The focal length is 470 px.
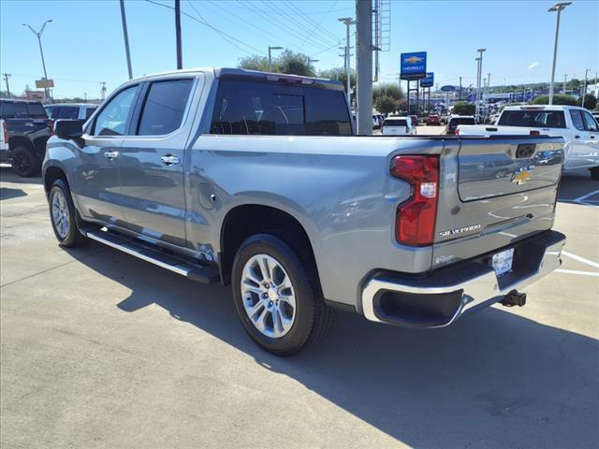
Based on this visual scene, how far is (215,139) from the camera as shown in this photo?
3443 millimetres

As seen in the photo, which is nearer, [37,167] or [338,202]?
[338,202]

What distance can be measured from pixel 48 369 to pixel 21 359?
0.30 meters

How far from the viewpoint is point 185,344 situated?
356 centimetres

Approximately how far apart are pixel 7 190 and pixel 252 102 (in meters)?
10.0

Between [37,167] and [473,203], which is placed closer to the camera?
[473,203]

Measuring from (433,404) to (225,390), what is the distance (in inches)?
50.5

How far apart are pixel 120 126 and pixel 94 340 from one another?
6.99 feet

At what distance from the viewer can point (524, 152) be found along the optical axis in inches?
112

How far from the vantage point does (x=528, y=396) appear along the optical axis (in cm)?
285

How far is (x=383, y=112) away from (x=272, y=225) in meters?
68.3

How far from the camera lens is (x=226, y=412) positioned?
2.73 m

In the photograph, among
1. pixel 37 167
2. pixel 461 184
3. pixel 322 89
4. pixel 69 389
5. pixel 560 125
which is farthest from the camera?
pixel 37 167

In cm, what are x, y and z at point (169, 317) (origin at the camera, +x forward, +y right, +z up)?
(404, -112, -81)

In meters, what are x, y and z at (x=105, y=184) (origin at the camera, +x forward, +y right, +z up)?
(4.78, -1.99, 0.41)

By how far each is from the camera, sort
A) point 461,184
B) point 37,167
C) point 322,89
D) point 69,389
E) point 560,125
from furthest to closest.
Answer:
point 37,167 > point 560,125 > point 322,89 > point 69,389 > point 461,184

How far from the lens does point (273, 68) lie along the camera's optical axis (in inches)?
1988

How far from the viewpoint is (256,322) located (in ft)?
11.2

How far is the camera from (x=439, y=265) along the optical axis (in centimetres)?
251

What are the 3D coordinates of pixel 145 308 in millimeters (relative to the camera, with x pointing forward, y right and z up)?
(4238, -1397, -760)

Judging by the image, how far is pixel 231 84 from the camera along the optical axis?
12.5ft

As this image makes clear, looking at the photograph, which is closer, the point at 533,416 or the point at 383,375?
the point at 533,416

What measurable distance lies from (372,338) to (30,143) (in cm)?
1321
